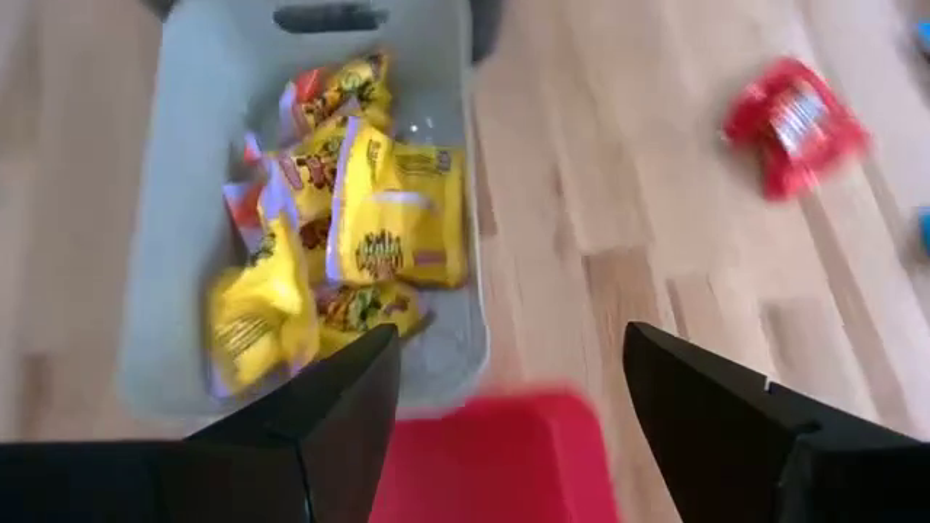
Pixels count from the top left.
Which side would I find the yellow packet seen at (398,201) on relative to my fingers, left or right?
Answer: left
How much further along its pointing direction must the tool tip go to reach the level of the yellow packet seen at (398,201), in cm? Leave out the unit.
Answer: 14.1
